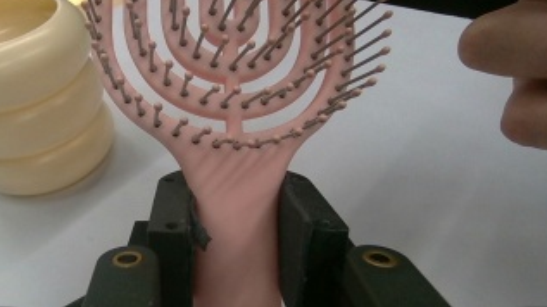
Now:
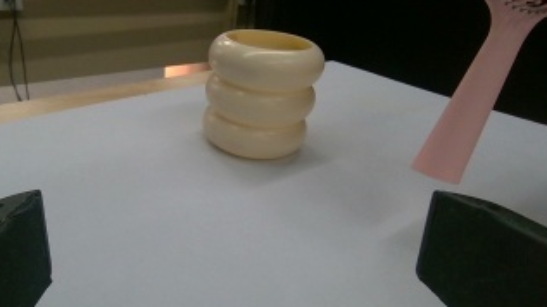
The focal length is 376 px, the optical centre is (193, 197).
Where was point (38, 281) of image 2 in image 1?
on the gripper
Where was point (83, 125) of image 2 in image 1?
out of view
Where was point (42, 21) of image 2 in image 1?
out of view
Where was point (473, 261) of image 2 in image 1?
on the gripper
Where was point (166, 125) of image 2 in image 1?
out of view
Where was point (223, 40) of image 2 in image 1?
out of view
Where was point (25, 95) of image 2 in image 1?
out of view
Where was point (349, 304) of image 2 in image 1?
out of view
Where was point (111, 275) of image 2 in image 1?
out of view
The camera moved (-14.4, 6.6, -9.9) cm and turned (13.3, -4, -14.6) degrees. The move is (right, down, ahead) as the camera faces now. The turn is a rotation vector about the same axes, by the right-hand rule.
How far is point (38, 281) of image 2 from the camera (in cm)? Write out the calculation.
Same point in image 1: it moves with the camera, so can't triangulate
Estimated depth ≈ 8.6 cm
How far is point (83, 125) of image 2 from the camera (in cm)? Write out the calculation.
Same point in image 1: out of view, so can't triangulate
Estimated depth ≈ 39.2 cm
